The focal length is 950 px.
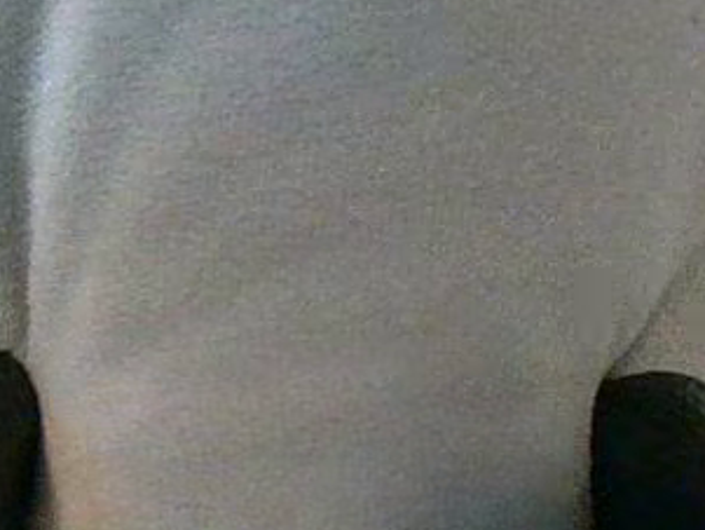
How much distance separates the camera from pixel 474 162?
81 mm

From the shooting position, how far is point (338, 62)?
0.08 metres

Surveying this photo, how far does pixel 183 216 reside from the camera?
0.08m

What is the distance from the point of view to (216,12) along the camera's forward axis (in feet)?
0.25

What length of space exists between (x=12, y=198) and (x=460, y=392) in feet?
0.15

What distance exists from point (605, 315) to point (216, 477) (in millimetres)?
38

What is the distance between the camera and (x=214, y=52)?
0.254 ft

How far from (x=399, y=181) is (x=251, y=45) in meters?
0.02

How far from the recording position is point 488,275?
83 millimetres

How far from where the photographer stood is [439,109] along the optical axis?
0.259 feet

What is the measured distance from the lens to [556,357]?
8.6 centimetres

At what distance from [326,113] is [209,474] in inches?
1.29

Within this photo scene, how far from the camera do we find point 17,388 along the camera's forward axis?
0.284 ft

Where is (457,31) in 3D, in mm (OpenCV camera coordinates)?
(8, -18, 78)

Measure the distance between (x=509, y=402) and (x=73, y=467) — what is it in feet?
0.13

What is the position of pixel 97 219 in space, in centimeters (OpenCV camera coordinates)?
(-2.3, -0.4, 8.4)

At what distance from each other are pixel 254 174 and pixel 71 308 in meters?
0.02

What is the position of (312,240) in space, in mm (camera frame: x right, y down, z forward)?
(-4, -2, 80)
